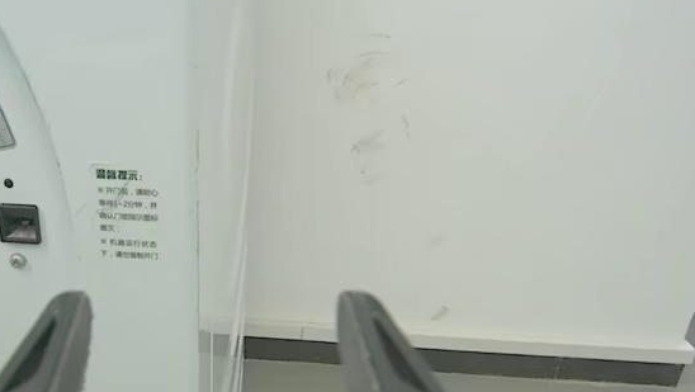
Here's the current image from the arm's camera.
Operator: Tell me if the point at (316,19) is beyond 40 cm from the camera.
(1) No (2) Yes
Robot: 2
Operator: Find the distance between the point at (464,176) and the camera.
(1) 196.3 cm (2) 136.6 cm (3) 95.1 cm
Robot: 3
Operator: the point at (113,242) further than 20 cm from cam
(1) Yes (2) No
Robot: 1
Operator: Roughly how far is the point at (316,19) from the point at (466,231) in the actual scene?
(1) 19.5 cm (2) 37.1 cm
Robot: 2
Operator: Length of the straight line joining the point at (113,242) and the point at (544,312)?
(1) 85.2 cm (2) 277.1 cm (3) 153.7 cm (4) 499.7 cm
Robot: 1
